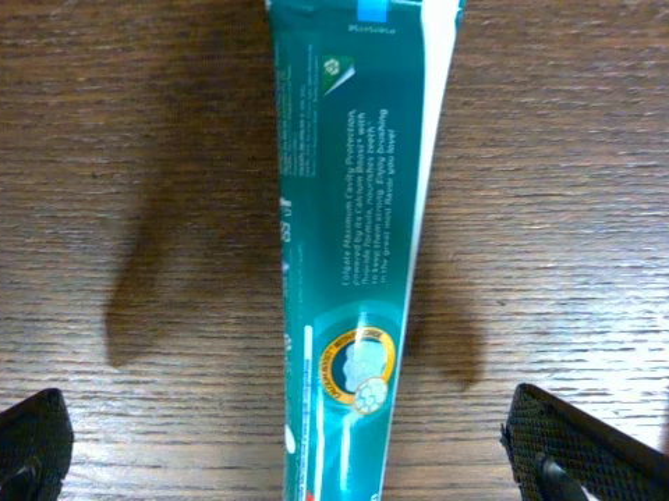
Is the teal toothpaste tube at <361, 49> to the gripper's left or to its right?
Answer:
Right.
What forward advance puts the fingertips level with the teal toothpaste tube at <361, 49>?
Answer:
About 0.7 cm.
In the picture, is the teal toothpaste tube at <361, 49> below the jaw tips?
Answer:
No.
